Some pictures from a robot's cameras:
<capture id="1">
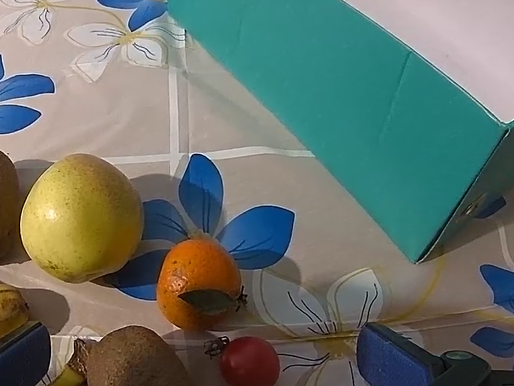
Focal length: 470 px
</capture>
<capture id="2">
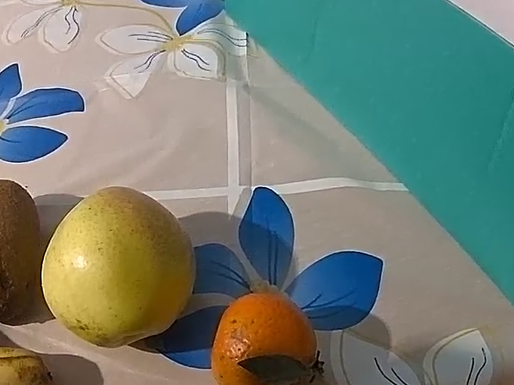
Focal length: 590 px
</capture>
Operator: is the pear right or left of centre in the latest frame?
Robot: Left.
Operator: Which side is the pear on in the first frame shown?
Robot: Left.
